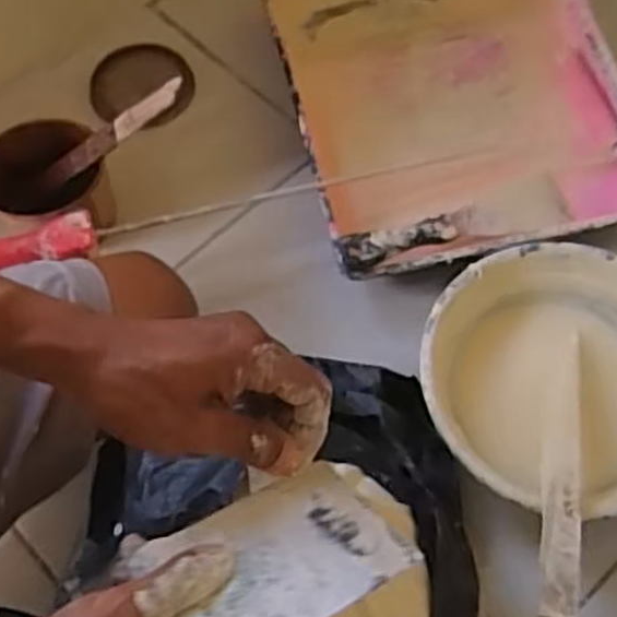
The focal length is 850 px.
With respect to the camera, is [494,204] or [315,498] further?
[494,204]

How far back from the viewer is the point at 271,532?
0.388 metres

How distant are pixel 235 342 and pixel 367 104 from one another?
1.564 feet

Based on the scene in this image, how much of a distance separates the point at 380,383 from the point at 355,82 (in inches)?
13.10

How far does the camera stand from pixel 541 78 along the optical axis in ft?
2.538

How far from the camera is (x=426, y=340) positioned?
2.002ft

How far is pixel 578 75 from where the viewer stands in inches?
29.99

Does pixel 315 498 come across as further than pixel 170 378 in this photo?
Yes

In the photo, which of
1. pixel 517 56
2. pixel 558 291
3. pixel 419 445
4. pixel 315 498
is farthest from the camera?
pixel 517 56

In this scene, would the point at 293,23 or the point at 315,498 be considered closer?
the point at 315,498

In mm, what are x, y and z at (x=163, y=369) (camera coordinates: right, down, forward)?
(-61, 26, 361)

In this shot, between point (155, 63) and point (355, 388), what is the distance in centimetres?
40.9

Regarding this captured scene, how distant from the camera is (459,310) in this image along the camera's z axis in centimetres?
63.4

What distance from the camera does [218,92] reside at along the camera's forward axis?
80.9cm

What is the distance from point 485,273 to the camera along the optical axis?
2.104 ft

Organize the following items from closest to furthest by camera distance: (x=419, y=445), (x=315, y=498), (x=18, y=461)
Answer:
1. (x=315, y=498)
2. (x=18, y=461)
3. (x=419, y=445)

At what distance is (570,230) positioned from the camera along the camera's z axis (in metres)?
0.678

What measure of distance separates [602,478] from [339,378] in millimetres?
199

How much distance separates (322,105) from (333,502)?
1.643 feet

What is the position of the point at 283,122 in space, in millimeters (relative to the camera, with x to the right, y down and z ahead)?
(-23, -171, 780)

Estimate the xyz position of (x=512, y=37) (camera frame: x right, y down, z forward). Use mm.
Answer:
(191, -253, 794)

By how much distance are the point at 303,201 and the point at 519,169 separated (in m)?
0.188

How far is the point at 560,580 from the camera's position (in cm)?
50.1
